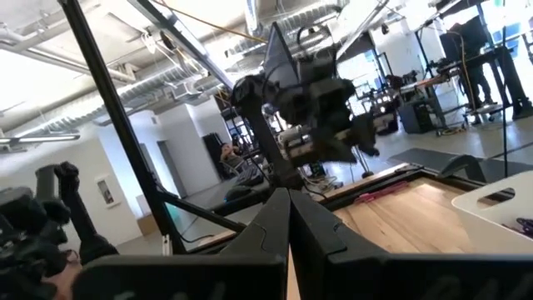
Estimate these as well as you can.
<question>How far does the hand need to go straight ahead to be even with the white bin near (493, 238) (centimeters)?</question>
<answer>Approximately 17.3 cm</answer>
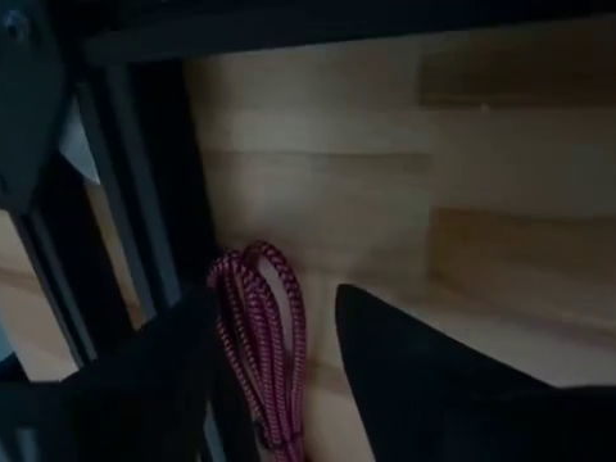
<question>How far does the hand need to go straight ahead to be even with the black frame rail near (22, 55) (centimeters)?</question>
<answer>Approximately 1.3 cm</answer>
